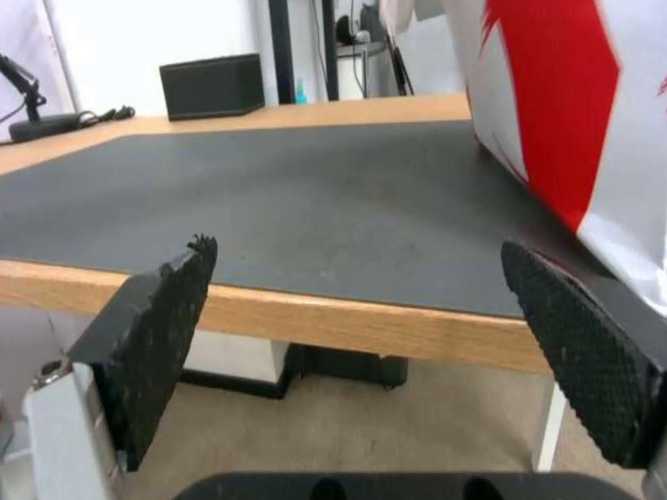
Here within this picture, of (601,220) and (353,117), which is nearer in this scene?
(601,220)

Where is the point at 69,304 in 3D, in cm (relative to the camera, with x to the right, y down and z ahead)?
(-21.7, 3.4, 28.1)

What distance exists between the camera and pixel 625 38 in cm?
15.4

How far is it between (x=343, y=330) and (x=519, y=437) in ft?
3.346

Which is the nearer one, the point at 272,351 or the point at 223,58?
the point at 223,58

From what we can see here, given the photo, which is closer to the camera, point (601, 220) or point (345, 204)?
point (601, 220)

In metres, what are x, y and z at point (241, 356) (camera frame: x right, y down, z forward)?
(-0.323, 0.279, 1.205)

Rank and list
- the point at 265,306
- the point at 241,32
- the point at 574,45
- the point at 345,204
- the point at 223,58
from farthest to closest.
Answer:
the point at 241,32
the point at 223,58
the point at 345,204
the point at 265,306
the point at 574,45

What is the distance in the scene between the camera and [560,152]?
19.6cm

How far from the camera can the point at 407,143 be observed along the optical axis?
0.454 m

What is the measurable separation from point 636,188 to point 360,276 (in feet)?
0.494

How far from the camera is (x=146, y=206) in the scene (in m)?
0.371

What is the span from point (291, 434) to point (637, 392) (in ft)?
3.700

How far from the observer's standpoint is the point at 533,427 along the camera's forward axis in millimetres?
1025

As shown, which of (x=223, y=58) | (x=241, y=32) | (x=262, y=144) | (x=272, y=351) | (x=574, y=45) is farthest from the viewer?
(x=272, y=351)

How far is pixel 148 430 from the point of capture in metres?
0.083

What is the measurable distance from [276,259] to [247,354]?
100.6 centimetres

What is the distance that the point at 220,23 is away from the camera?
863 millimetres

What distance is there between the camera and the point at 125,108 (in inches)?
37.79

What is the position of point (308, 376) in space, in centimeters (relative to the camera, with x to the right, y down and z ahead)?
(-9.1, 35.2, 127.6)

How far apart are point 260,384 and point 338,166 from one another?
951mm

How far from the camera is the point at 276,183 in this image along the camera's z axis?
1.262 feet

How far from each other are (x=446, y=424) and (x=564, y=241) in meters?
0.943
